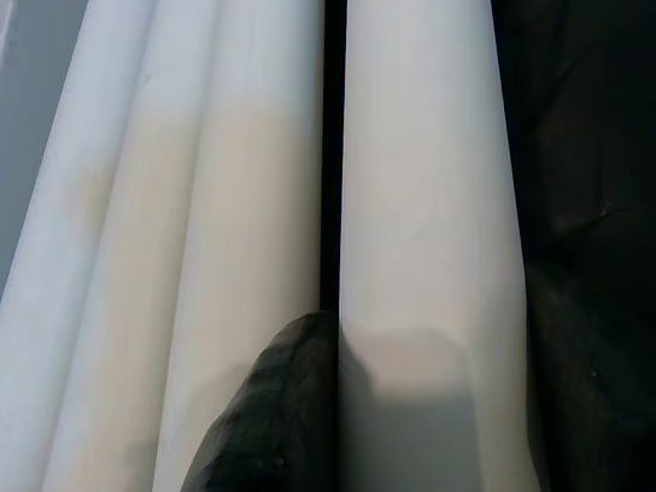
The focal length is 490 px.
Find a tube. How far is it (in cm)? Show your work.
Pixel: (438, 467)
Edges: (341, 261), (521, 261)
Size in the image = 521 - 341 = 180 px
Physical size ≈ 3.3 cm
Distance from the camera = focal length × physical size / size in the image = 490 × 3.3 / 180 = 9.0 cm
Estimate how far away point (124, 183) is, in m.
0.129
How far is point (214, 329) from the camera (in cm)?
9.8
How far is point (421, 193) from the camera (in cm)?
9.4
